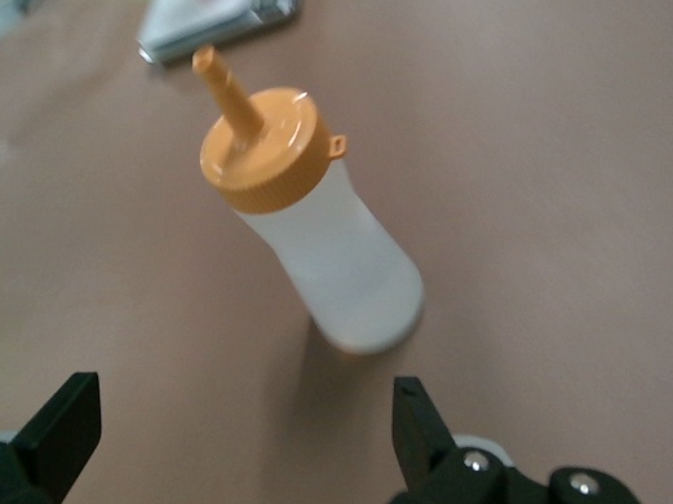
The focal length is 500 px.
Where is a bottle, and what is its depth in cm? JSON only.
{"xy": [270, 155], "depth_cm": 18.2}
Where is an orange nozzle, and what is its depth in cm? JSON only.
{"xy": [235, 105], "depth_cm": 17.5}
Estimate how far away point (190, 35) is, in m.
0.562
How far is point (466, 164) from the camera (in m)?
0.339
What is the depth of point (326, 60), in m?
0.477
